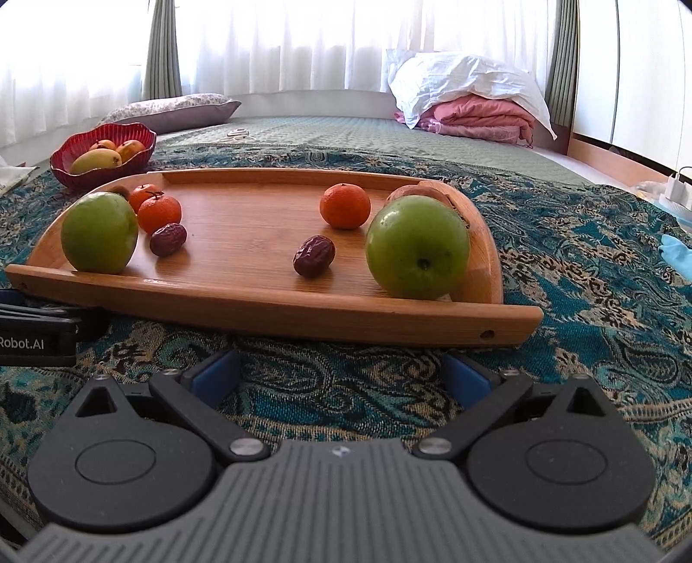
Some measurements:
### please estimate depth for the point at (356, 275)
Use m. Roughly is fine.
0.20

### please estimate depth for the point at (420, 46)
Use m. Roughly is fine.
1.33

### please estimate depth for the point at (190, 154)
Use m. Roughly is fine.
0.58

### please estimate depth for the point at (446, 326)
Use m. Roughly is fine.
0.15

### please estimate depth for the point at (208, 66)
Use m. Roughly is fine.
1.44

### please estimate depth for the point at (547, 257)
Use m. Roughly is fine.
0.25

